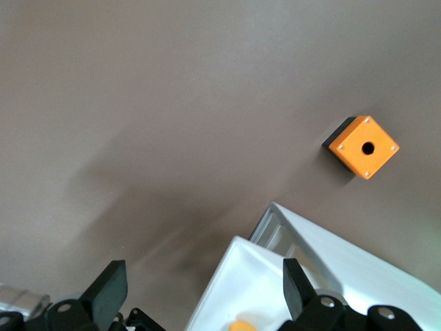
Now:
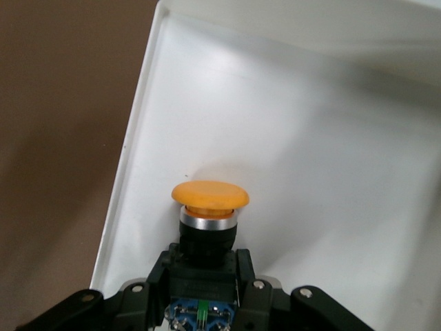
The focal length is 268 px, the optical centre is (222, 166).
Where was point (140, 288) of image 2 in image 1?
on the gripper
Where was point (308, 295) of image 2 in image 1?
on the gripper
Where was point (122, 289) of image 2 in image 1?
on the gripper
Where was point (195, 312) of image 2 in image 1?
out of view
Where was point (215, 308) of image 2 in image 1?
out of view
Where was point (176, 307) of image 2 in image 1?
out of view
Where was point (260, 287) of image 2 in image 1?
on the gripper
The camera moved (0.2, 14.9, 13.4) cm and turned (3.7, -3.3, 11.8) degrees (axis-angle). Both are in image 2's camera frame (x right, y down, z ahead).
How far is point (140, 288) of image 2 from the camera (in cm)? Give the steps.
In image 1: it moves with the camera, so can't triangulate
Depth by eye ≈ 11.5 cm
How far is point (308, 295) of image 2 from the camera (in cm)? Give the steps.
In image 1: it moves with the camera, so can't triangulate
Depth by eye ≈ 10.5 cm
